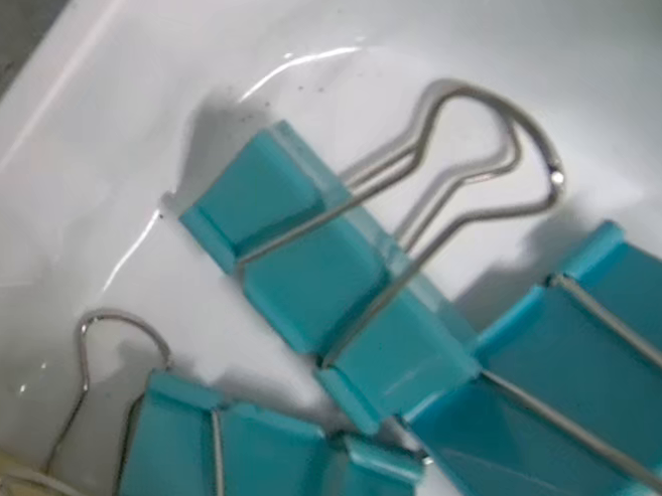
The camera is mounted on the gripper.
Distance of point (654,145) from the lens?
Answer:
14.6 cm
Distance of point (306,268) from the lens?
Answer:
12.8 cm
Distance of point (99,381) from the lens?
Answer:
13.2 cm
